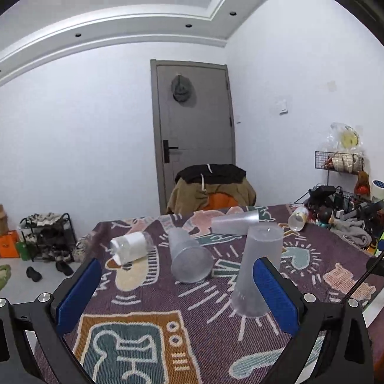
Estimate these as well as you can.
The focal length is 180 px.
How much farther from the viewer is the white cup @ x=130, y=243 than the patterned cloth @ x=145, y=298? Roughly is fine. 5 inches
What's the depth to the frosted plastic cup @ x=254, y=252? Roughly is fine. 9 inches
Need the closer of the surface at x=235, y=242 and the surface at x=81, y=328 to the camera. The surface at x=81, y=328
